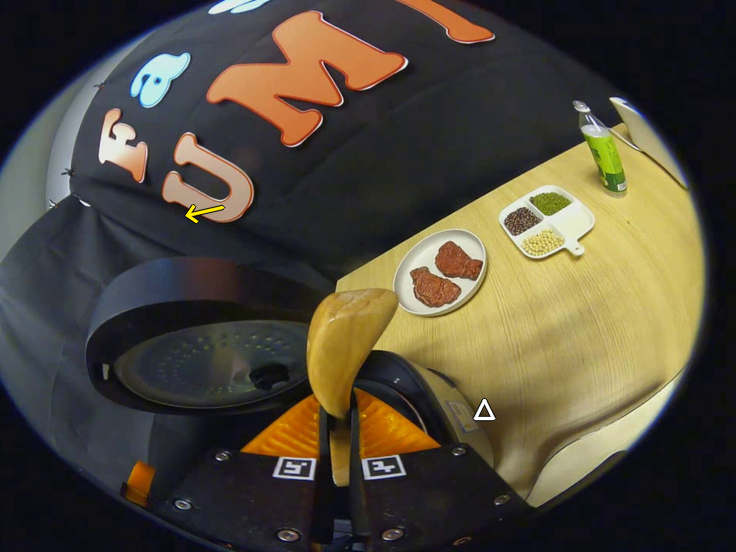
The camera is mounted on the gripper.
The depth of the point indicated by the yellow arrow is 51.9cm.
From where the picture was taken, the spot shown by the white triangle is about 26.0cm away.
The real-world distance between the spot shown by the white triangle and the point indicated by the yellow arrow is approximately 80.6cm.
